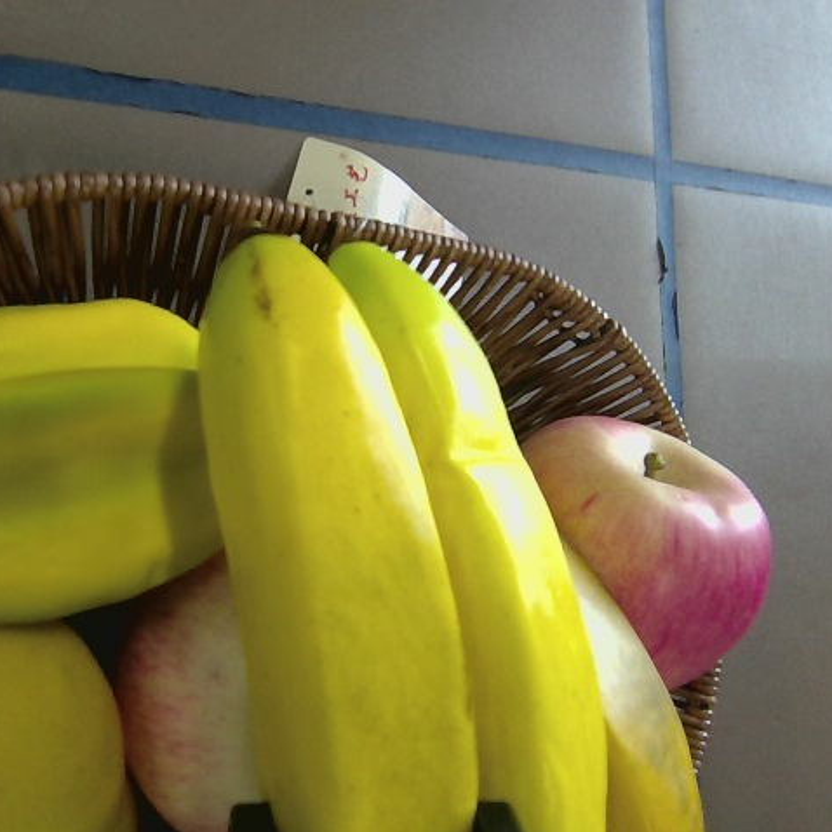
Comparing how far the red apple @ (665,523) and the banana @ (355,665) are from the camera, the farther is the red apple.
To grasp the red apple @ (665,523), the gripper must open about 0.072 m.
